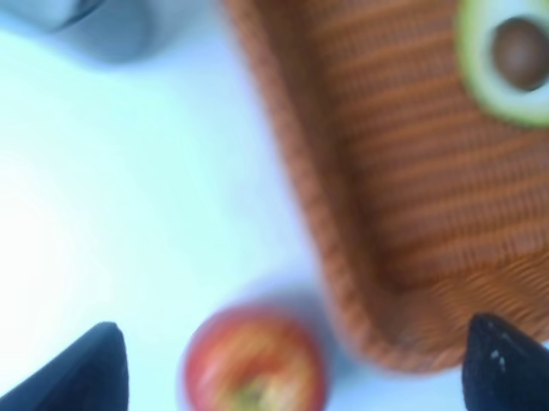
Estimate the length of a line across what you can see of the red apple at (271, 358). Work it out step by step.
Physical size: about 6.9 cm
Endpoints: (186, 358), (321, 358)
Apparent size = 321 - 186 = 135 px
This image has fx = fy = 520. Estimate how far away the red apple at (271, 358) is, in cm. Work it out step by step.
Distance = focal length * physical size / apparent size = 520 * 6.9 / 135 = 26.6 cm
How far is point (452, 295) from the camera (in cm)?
29.4
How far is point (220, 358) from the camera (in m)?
0.258
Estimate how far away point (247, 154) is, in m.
0.327
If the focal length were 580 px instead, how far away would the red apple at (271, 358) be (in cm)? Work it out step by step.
Distance = focal length * physical size / apparent size = 580 * 6.9 / 135 = 29.6 cm
